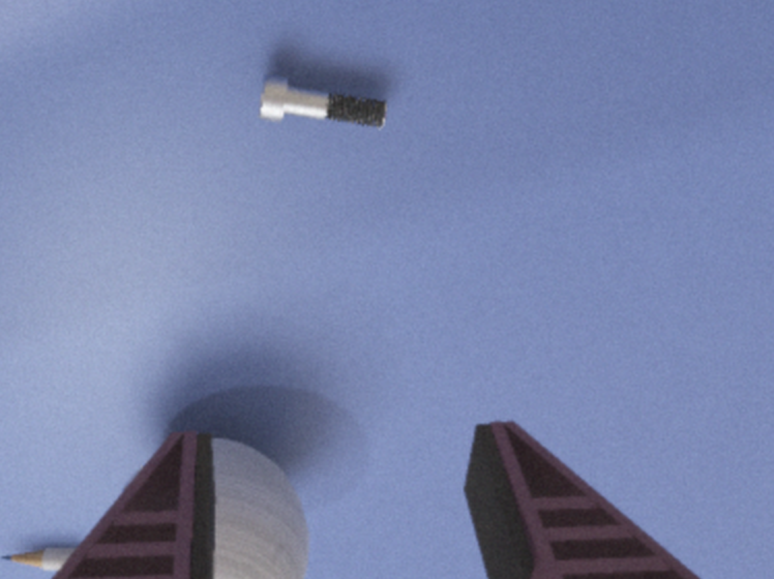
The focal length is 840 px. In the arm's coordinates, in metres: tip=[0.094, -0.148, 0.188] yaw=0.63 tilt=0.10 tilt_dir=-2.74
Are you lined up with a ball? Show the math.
Ball: at (253, 546)
Spot straight below the gripper: (337, 74)
Error right in the image: about -0.021 m
Error up in the image: about -0.128 m
Image right, in the arm's axes = (cos(yaw), sin(yaw)) = (cos(0.63), sin(0.63)) = (0.808, 0.589)
Image up, in the arm's axes = (-sin(yaw), cos(yaw)) = (-0.589, 0.808)
Move = error right * image right + error up * image up = -0.021 * (0.808, 0.589) + (-0.128) * (-0.589, 0.808) = (0.058, -0.116) m
Goal = tip + move = (0.094, -0.148) + (0.058, -0.116) = (0.152, -0.264) m
Length of the move = sqrt(0.058^2 + (-0.116)^2) = 0.130 m
Lined up (within 0.02 m)? 0.130 >= 0.02, so no
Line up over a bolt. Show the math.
Bolt: at (317, 104)
Spot straight below the gripper: (337, 74)
Error right in the image: about -0.005 m
Error up in the image: about -0.004 m
Image right, in the arm's axes = (cos(yaw), sin(yaw)) = (cos(0.63), sin(0.63)) = (0.808, 0.589)
Image up, in the arm's axes = (-sin(yaw), cos(yaw)) = (-0.589, 0.808)
Move = error right * image right + error up * image up = -0.005 * (0.808, 0.589) + (-0.004) * (-0.589, 0.808) = (-0.002, -0.006) m
Goal = tip + move = (0.094, -0.148) + (-0.002, -0.006) = (0.092, -0.154) m
Length of the move = sqrt((-0.002)^2 + (-0.006)^2) = 0.006 m
Lined up before moving (within 0.02 m)? 0.006 < 0.02, so yes
